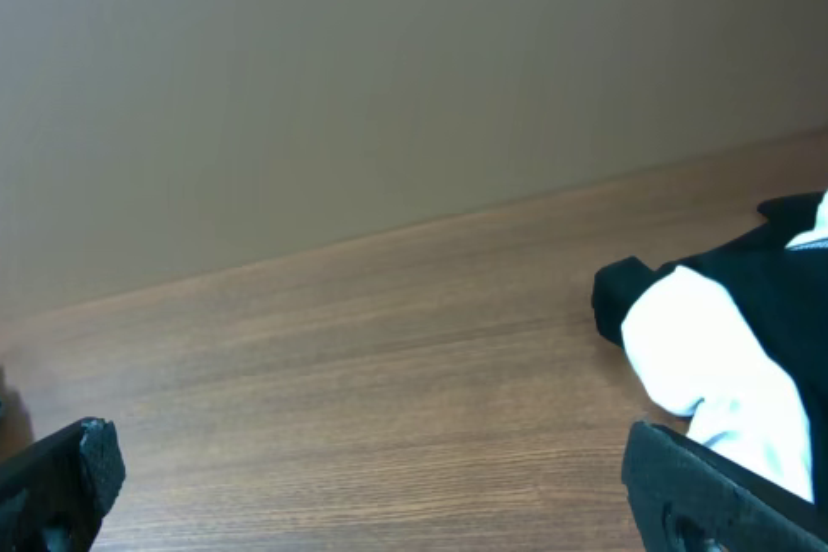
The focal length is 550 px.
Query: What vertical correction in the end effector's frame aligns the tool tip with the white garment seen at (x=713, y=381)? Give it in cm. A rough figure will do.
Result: down: 10
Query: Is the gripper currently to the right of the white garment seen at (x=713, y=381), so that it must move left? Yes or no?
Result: No
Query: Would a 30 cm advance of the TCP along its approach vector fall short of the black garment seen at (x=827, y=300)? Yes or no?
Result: No
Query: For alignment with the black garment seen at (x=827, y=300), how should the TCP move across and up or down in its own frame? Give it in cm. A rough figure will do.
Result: right: 26 / down: 9
